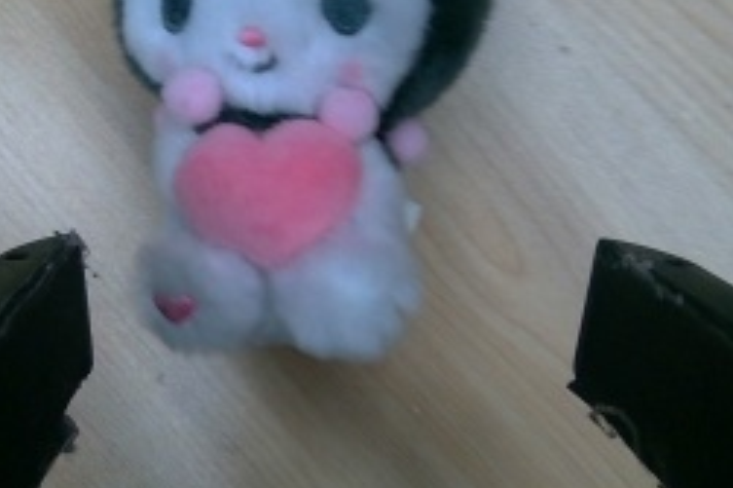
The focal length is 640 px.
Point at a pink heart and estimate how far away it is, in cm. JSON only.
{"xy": [270, 182], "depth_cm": 10.2}
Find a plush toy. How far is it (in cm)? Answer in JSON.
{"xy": [305, 4], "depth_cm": 10.6}
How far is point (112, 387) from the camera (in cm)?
15.7
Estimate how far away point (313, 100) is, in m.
0.109
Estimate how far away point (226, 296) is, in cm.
10.4
